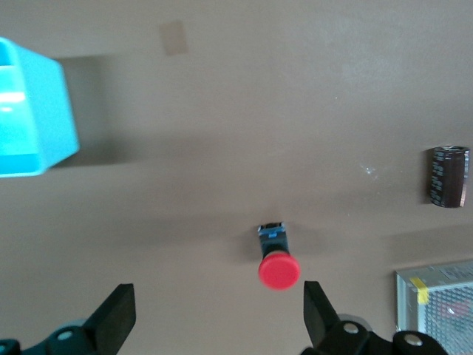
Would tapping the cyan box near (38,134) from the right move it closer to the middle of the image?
no
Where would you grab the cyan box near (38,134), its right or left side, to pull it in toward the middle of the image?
right
